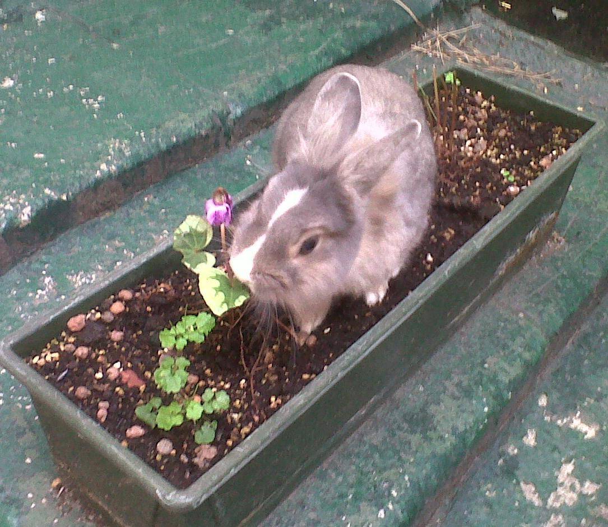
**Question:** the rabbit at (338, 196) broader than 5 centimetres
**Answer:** Yes.

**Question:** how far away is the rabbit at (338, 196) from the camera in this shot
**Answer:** 74.9 centimetres.

